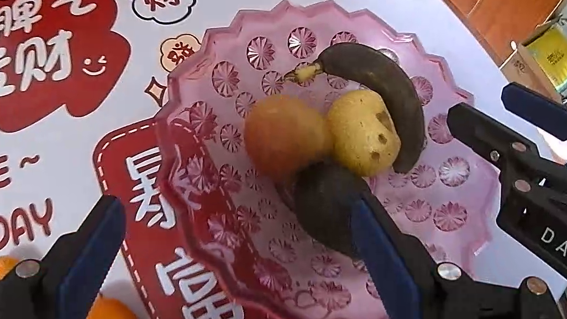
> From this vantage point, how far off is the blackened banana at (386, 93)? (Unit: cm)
27.7 cm
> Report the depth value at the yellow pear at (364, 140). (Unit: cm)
24.0 cm
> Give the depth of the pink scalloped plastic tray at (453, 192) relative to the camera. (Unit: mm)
238 mm
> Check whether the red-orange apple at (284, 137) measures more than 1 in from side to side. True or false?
true
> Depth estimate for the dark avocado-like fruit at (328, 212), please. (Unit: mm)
219 mm
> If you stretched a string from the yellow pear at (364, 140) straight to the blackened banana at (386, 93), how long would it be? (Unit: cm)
6.4 cm
